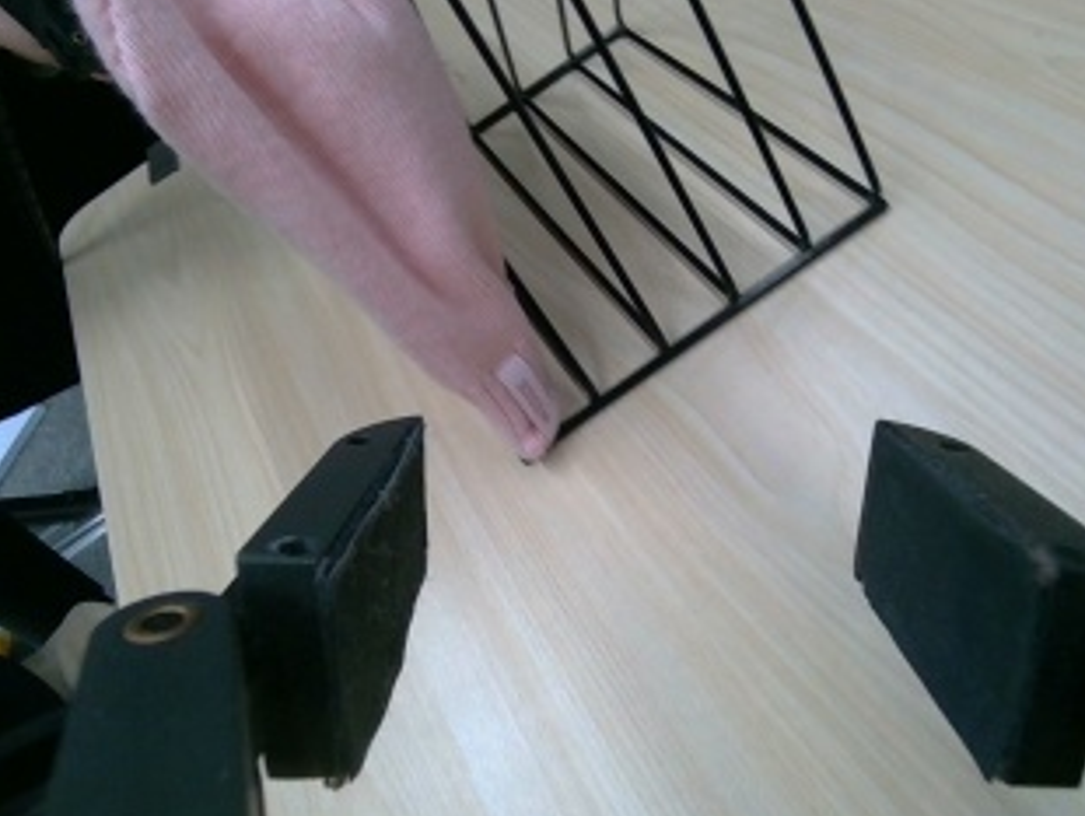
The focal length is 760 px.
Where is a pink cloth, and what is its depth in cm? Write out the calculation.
Pixel: (334, 152)
Edges: (293, 241), (442, 70)
Size in pixels = √((442 - 293)² + (241 - 70)²) = 227 px
Physical size ≈ 6.1 cm
Depth = focal length × physical size / size in pixels = 760 × 6.1 / 227 = 20.4 cm
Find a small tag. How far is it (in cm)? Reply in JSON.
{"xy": [516, 376], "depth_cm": 24.3}
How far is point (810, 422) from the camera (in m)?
0.244
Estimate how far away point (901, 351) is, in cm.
24.5
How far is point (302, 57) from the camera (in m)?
0.182
